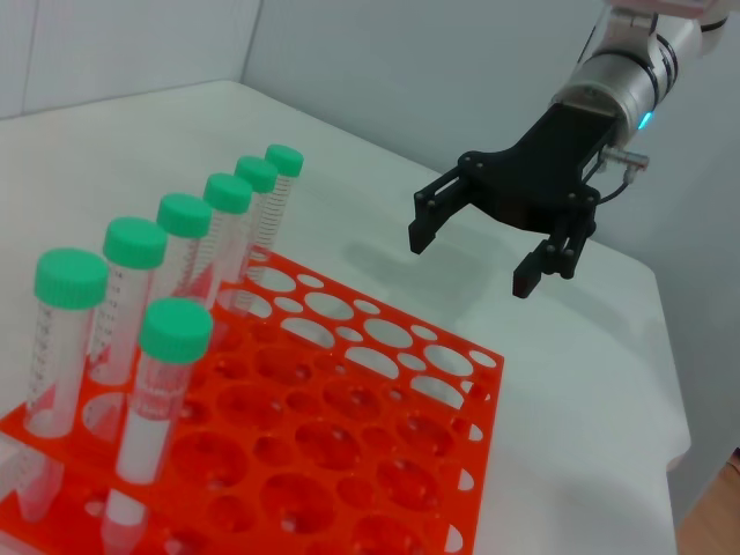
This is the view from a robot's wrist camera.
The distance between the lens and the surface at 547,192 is 17.2 in.
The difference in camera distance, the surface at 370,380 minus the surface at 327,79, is -22.6 in.
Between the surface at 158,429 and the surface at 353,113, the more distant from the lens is the surface at 353,113.
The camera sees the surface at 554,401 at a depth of 19.7 in.
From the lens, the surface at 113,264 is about 9.8 in away.
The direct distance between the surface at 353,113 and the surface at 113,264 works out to 27.9 in.
